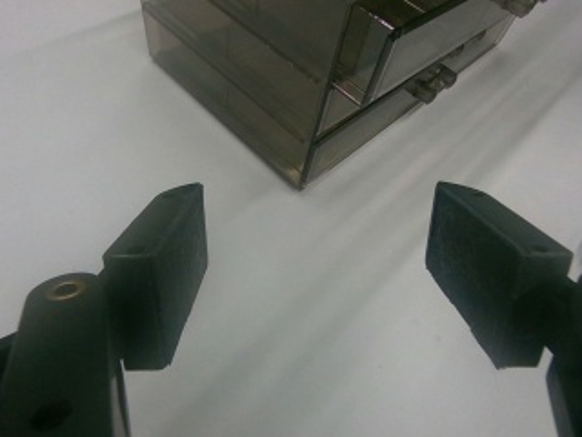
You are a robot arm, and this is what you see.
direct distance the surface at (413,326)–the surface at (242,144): 13.0 cm
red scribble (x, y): red scribble not found
